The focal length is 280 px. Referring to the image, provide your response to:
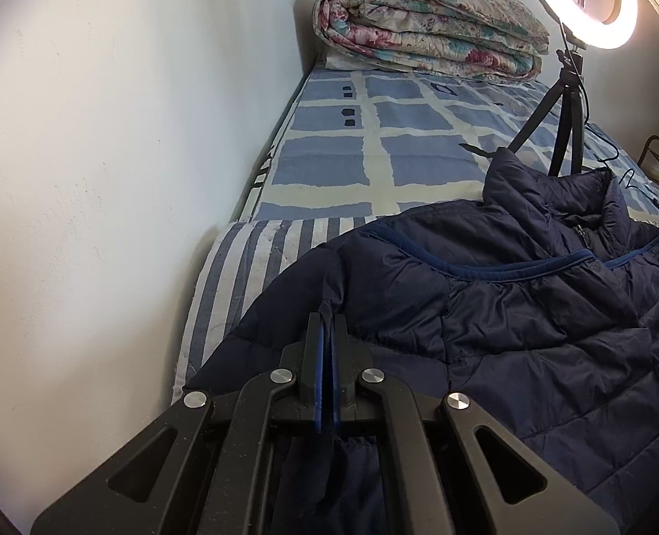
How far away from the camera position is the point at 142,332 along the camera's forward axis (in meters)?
0.158

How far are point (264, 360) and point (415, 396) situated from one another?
100mm

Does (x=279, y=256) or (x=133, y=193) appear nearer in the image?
(x=133, y=193)

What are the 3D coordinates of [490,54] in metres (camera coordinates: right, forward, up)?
(0.479, 0.514, 0.614)

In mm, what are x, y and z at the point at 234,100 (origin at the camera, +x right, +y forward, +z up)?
(-107, 256, 189)

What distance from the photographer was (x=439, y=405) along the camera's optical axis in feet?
0.219

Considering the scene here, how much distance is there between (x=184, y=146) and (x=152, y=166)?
0.147 ft

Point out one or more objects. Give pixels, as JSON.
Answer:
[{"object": "tripod", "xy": [564, 117]}]

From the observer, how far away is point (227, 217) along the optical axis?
274 mm

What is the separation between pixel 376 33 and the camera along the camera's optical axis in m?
0.523

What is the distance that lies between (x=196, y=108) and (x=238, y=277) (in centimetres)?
15.8

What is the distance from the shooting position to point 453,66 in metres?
0.572

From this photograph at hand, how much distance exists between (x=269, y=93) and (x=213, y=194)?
0.711 ft

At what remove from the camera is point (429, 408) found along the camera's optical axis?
66mm

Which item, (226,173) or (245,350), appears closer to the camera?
(245,350)

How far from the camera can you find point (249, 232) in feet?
0.717

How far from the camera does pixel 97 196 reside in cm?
11.3

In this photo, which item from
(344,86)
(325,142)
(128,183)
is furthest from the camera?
(344,86)
